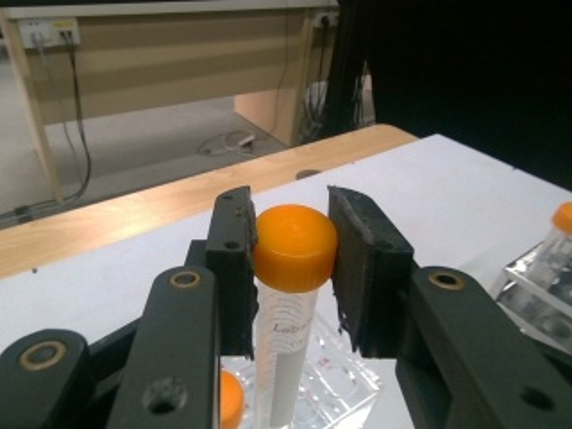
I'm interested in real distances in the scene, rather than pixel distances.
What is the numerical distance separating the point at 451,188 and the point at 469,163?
86mm

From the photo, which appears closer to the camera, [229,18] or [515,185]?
[515,185]

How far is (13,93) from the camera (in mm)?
2447

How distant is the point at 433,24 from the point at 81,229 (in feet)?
4.108

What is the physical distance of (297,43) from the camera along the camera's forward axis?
174.2 centimetres

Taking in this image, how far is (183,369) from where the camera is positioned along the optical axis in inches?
1.98

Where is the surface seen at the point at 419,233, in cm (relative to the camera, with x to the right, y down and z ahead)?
(14.0, 2.0, 42.7)

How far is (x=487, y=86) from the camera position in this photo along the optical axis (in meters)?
1.169

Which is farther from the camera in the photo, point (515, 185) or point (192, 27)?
point (192, 27)

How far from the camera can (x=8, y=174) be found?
66.01 inches

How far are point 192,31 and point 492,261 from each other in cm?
141.0

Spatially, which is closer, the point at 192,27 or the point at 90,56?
the point at 90,56

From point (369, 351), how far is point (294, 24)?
1810mm

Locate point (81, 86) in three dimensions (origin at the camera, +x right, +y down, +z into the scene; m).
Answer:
(-0.729, -0.456, 1.315)

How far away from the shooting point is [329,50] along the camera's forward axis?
1.825 meters

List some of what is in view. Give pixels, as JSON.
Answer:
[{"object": "clear tube", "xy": [283, 329]}]

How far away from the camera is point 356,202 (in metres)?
0.100

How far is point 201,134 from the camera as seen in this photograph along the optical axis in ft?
6.999
